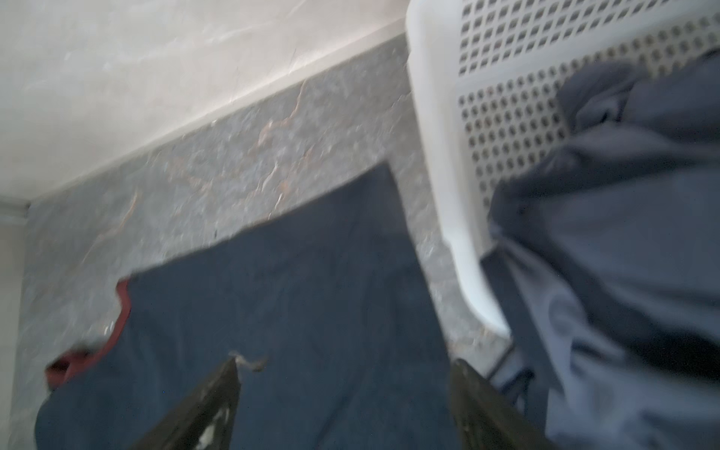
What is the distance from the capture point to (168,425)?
6.4 cm

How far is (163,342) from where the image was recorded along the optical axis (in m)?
0.365

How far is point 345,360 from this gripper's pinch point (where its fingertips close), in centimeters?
20.9

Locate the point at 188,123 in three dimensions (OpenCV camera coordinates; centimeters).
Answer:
(-26.1, -15.4, 41.4)

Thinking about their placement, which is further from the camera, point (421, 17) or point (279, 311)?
point (279, 311)

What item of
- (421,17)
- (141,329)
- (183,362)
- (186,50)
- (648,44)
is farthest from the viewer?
(141,329)

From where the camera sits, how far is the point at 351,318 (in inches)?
11.26

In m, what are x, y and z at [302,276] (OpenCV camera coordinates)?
(-0.056, 0.061, 0.312)

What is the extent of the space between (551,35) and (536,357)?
0.273m

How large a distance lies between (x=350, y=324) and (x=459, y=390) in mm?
211

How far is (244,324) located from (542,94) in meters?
0.417

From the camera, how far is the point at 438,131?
17.9 centimetres

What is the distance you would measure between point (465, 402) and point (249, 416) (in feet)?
1.057

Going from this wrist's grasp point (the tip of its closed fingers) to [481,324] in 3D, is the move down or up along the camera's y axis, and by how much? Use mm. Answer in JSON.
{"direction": "down", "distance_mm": 42}

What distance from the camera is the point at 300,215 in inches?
12.79

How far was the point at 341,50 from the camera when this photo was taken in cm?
33.9

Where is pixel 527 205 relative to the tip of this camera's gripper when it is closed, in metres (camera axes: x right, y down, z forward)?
(0.119, -0.062, 0.070)

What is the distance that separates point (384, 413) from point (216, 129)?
0.422 metres

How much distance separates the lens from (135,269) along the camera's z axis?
0.404 meters

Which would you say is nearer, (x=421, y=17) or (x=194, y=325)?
(x=421, y=17)

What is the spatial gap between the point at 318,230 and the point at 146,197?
1.050 ft

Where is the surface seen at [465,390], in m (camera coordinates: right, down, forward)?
(0.038, 0.050, 0.080)

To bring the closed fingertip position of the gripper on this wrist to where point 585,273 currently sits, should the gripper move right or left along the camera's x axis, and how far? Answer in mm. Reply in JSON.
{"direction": "right", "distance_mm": 133}

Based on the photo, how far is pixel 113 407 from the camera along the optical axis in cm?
37.7

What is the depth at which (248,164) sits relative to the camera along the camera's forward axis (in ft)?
1.189

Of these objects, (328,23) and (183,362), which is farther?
(183,362)

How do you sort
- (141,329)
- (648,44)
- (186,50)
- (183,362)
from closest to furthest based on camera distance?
(648,44) → (186,50) → (183,362) → (141,329)
